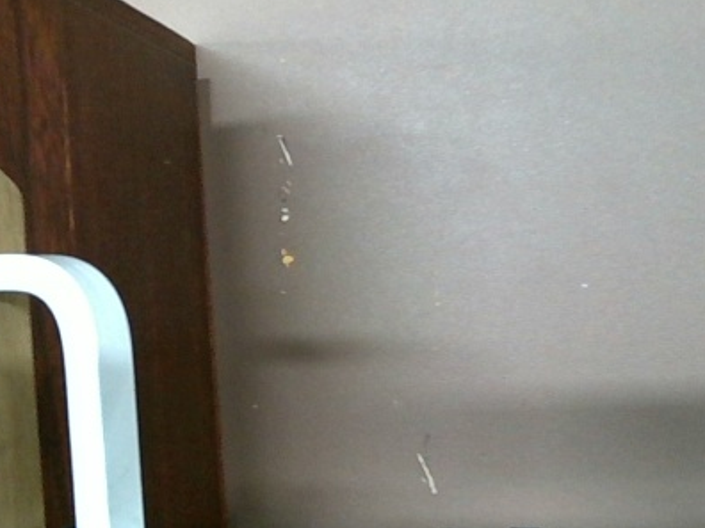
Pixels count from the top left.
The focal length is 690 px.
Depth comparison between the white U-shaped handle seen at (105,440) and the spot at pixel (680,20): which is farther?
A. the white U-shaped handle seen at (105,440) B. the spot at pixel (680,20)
B.

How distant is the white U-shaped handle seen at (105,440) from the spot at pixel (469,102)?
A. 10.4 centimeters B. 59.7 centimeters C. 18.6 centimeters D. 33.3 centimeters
C.

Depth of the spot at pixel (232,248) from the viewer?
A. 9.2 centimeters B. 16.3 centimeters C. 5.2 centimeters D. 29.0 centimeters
D.

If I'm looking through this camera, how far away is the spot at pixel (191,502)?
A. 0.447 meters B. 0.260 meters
B.

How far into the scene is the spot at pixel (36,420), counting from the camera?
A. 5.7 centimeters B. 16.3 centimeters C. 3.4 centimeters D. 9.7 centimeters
B.

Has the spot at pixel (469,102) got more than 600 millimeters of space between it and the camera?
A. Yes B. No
B.

